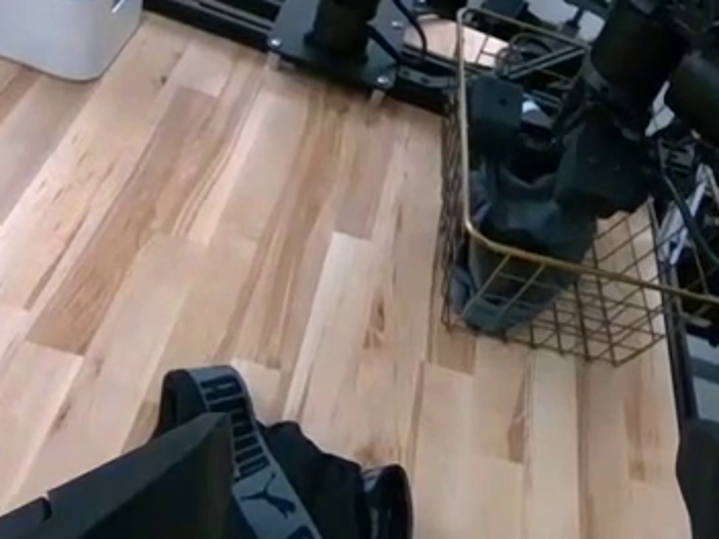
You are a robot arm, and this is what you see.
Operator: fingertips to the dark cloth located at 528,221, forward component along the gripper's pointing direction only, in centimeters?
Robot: around 38.0 cm
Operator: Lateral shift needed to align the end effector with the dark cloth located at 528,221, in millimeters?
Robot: 81 mm to the right
